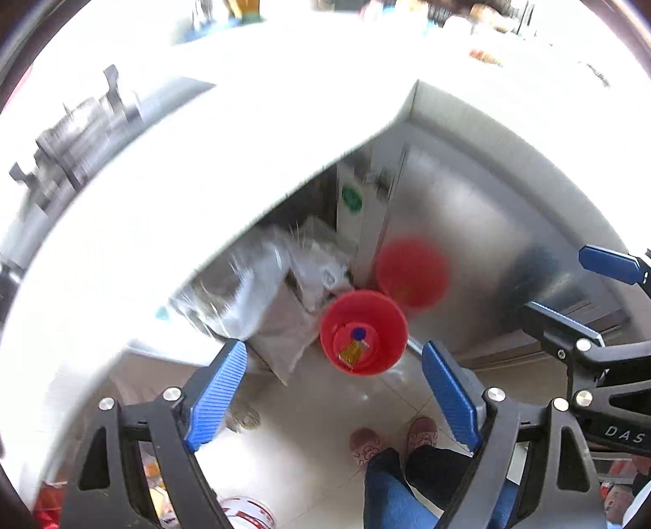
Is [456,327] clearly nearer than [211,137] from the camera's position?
No

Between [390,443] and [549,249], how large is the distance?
77.0cm

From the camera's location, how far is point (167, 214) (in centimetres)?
11.1

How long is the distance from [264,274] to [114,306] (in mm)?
294

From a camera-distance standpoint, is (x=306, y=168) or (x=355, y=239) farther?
(x=355, y=239)

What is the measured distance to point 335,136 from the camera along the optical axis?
0.549 feet

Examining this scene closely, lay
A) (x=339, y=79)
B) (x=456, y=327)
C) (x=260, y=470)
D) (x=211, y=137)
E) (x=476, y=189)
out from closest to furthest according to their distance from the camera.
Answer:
1. (x=211, y=137)
2. (x=339, y=79)
3. (x=476, y=189)
4. (x=456, y=327)
5. (x=260, y=470)

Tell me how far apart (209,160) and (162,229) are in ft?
0.151

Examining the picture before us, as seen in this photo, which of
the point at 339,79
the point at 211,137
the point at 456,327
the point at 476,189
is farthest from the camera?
the point at 456,327

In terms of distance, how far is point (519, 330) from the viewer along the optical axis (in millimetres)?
336

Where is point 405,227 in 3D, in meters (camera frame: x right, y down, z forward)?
(0.128, -0.060, 0.396)

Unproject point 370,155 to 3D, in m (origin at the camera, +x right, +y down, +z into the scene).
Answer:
(0.061, -0.150, 0.324)

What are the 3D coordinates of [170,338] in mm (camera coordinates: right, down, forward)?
(-172, 80, 236)

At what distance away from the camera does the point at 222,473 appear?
62.1 centimetres

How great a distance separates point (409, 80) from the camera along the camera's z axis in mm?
177

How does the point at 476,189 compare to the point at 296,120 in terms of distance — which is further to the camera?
the point at 476,189

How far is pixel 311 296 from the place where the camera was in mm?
704

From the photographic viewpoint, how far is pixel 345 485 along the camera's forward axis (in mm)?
609

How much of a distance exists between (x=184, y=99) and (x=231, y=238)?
0.145 m

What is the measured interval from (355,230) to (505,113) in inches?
15.77

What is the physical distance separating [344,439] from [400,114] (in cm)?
85.7

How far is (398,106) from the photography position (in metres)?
0.194

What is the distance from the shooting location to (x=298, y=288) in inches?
27.48
